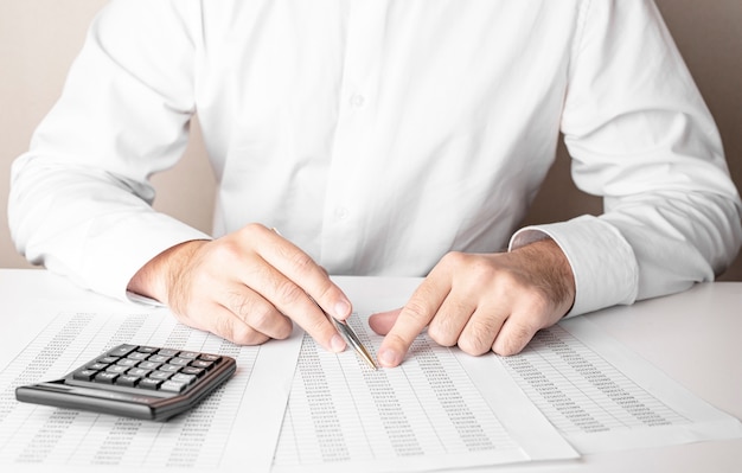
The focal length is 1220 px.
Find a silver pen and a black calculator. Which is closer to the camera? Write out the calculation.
Silver pen: pixel (345, 330), depth ~ 94.1 cm
Black calculator: pixel (136, 382), depth ~ 82.1 cm
Depths: 82.1 < 94.1
Closer to the camera: black calculator
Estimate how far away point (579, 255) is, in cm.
106.3
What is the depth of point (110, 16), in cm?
126.5
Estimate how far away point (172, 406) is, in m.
0.796
